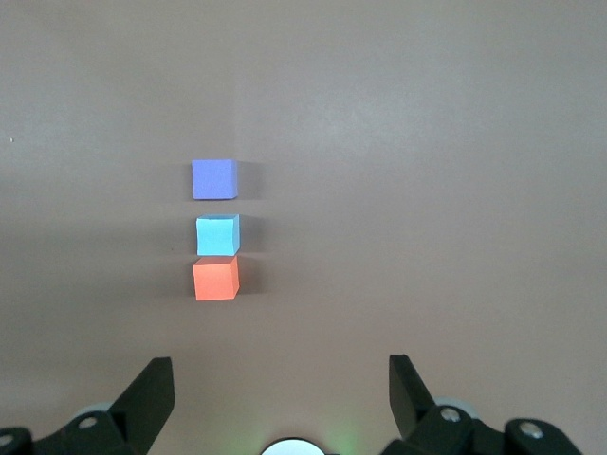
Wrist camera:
Question: Estimate how far from the lens the blue block near (213, 175) is. Round it. Tell me briefly.
Answer: The blue block near (213, 175) appears at a camera distance of 22 inches.

Question: What gripper opening do I need for the blue block near (213, 175)? Round it. Tell me briefly.
Answer: To fit around the blue block near (213, 175), the fingers should spread 3 inches.

Question: How much distance separates the camera from the orange block near (215, 272)? Round it. Tell me briefly.
Answer: The distance between the lens and the orange block near (215, 272) is 23 inches.

